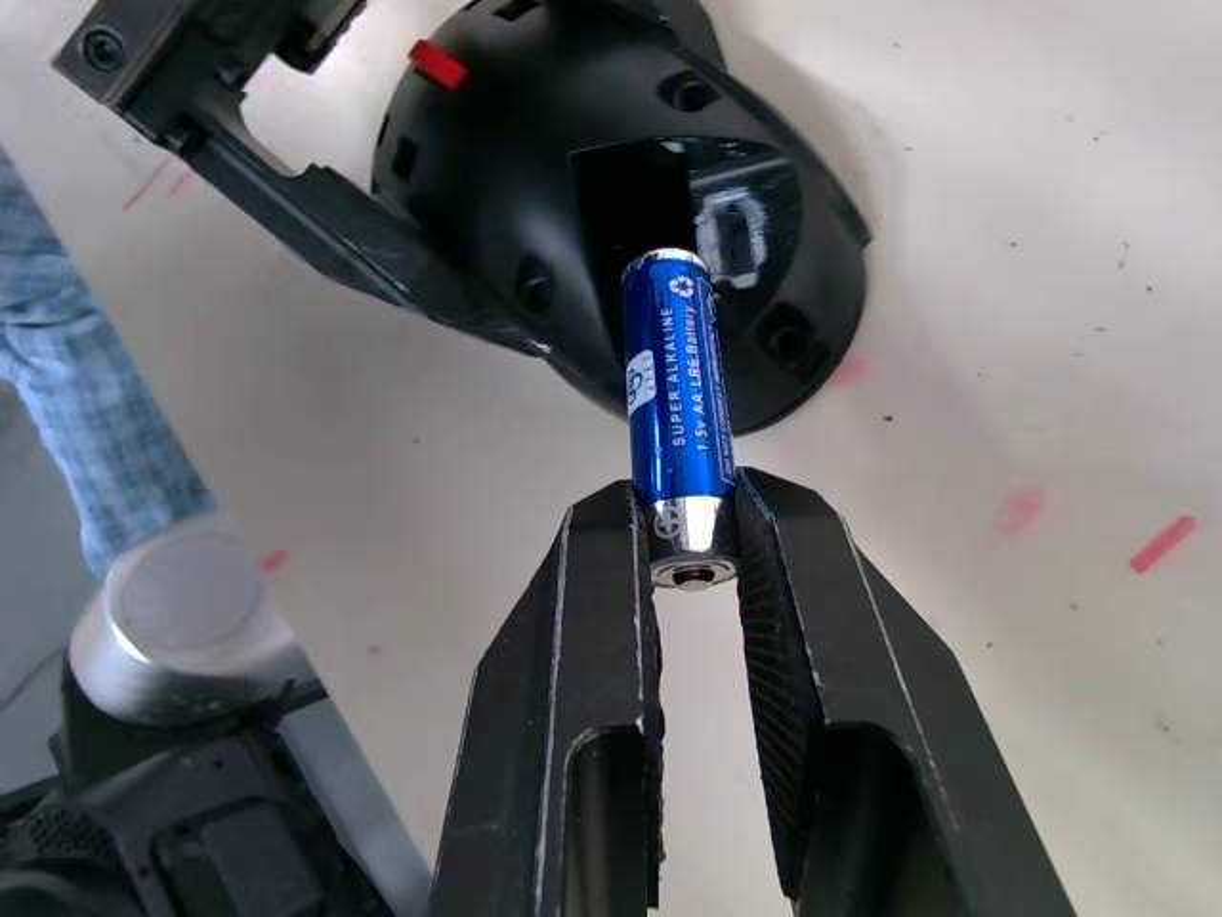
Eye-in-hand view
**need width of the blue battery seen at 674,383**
14 mm.

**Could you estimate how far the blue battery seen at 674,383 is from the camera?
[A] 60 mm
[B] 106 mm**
B

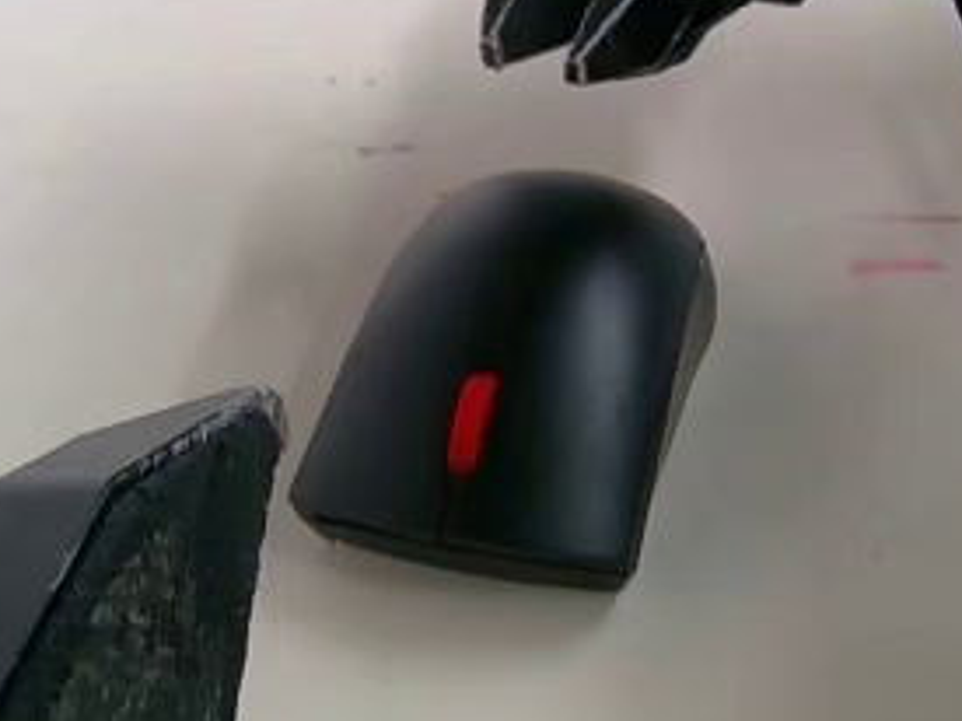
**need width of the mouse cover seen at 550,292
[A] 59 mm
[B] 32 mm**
A

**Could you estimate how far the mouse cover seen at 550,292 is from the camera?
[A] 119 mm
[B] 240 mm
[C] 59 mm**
B

